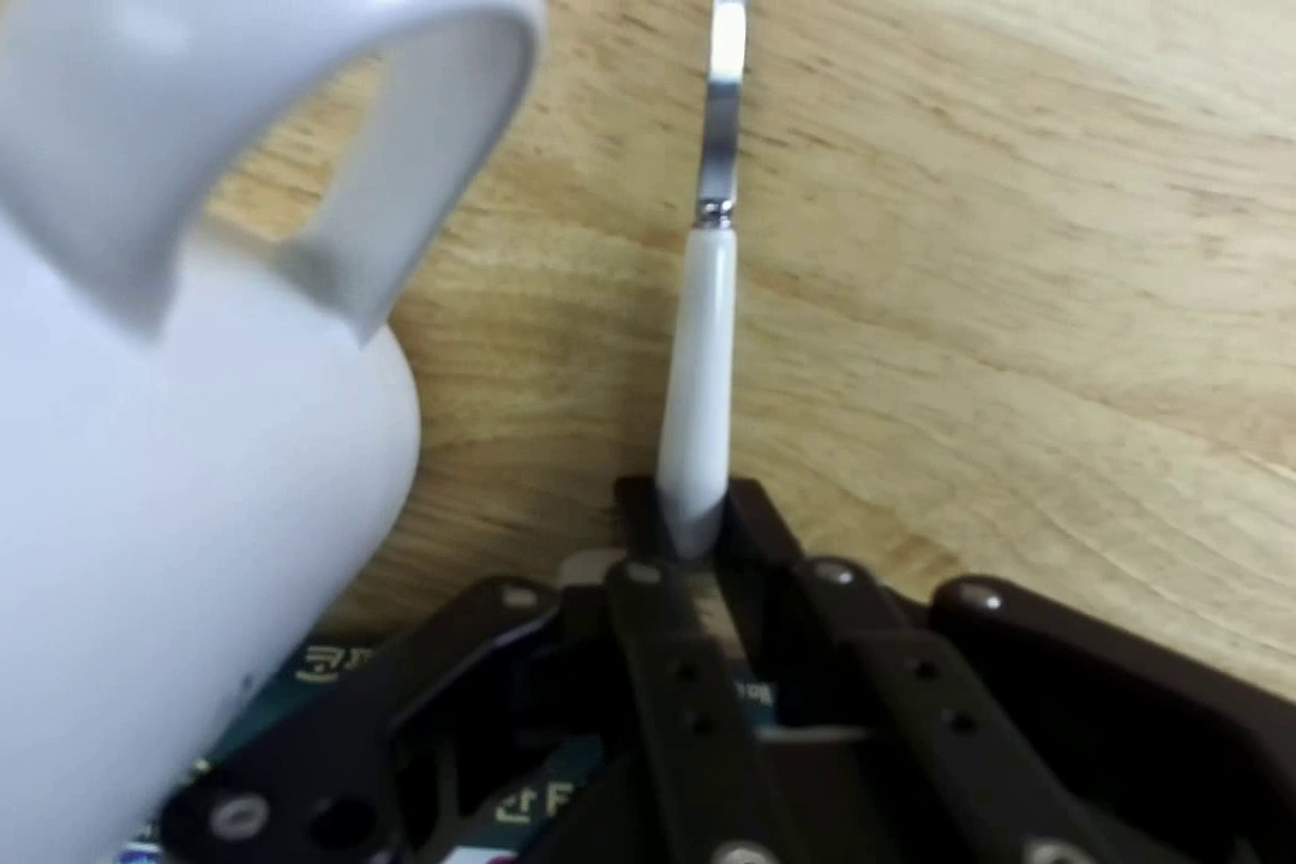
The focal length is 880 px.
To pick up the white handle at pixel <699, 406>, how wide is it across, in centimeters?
roughly 1.1 centimeters
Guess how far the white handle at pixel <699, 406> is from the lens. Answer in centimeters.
The depth is 15.5 centimeters.
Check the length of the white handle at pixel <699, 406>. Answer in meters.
around 0.059 meters
